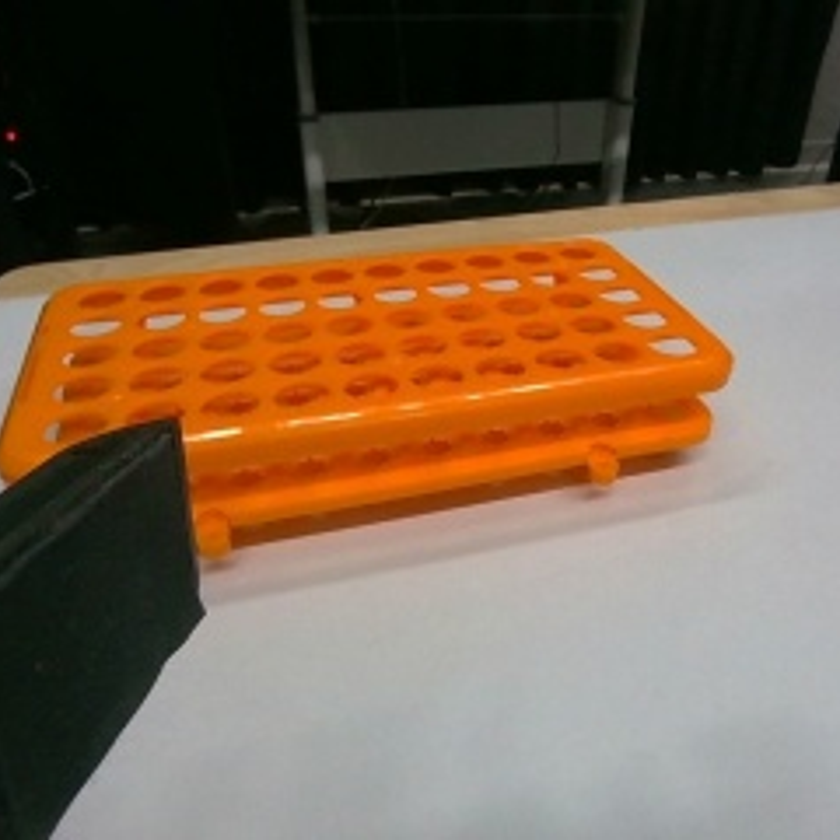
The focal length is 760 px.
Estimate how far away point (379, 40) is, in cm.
183.4
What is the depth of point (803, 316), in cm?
41.6
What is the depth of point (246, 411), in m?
0.242
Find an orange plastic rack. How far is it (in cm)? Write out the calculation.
Location: (407, 376)
Edge pixels: (2, 433), (730, 363)
Span in pixels = √((730 − 2)² + (433 − 363)²) = 731 px
True span ≈ 24.1 cm
Depth = focal length × true span ÷ span in pixels = 760 × 24.1 ÷ 731 = 25.1 cm
